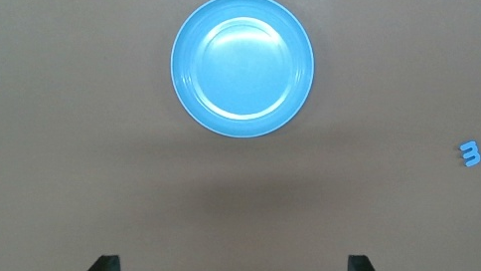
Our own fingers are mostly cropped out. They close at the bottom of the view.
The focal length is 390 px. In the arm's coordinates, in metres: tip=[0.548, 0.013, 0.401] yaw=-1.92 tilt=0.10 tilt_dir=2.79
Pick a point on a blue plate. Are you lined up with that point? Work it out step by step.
Blue plate: pixel (241, 63)
Going straight down, the gripper lands at: (252, 108)
Error right in the picture ≈ -0.014 m
Error up in the picture ≈ 0.065 m
Picture right, in the arm's axes = (cos(yaw), sin(yaw)) = (cos(-1.92), sin(-1.92)) = (-0.342, -0.940)
Picture up, in the arm's axes = (-sin(yaw), cos(yaw)) = (0.940, -0.342)
Move = error right × picture right + error up × picture up = -0.014 × (-0.342, -0.940) + 0.065 × (0.940, -0.342) = (0.066, -0.009) m
Goal = tip + move = (0.548, 0.013) + (0.066, -0.009) = (0.614, 0.004) m
Length of the move = √(0.066² + (-0.009)²) = 0.067 m
Lined up (within 0.02 m)? 0.067 ≥ 0.02, so no
